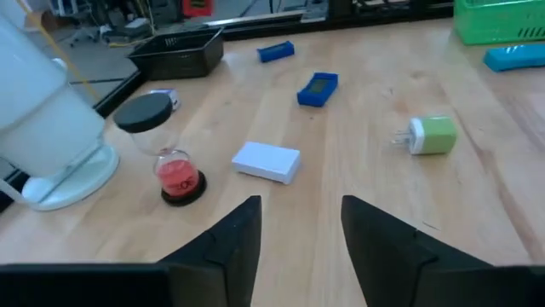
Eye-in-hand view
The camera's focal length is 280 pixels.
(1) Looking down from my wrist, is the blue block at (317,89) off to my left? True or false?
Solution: False.
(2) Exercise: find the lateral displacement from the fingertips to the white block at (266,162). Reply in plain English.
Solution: Estimate: 2 centimetres to the left.
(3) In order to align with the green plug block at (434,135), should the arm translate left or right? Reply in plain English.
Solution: From what I can see, right.
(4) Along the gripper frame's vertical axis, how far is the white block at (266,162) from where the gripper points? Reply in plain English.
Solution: The up/down offset of the white block at (266,162) from the tool axis, in the end effector's frame, is 4 centimetres down.
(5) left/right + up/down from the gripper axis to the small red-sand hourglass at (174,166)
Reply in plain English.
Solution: The gripper should go 10 centimetres to the left and 4 centimetres down.
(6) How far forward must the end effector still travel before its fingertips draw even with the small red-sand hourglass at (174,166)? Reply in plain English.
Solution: I'd say 14 centimetres.
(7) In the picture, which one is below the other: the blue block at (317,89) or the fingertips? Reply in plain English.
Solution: The fingertips appear below the blue block at (317,89) in the picture.
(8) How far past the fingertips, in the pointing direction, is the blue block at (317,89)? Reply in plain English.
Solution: 27 centimetres from the fingertips.
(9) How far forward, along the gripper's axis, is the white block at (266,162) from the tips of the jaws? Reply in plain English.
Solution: About 15 centimetres, forward only.
